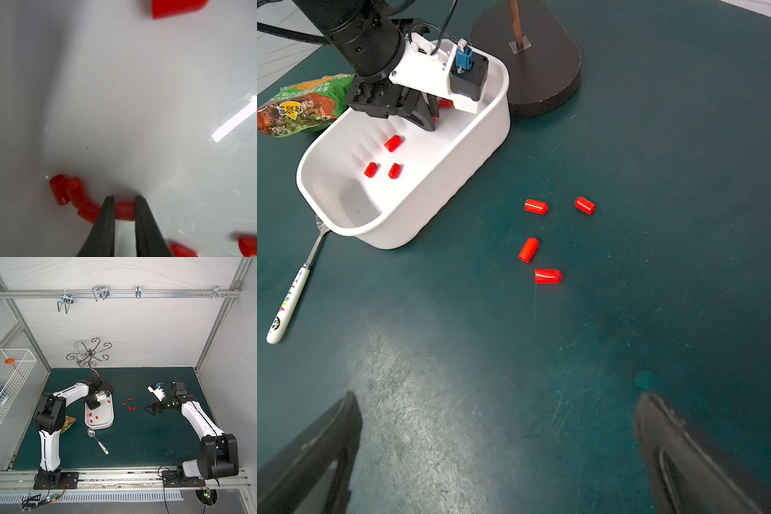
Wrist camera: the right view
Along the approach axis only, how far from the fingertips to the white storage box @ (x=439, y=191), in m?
0.244 meters
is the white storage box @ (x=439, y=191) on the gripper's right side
no
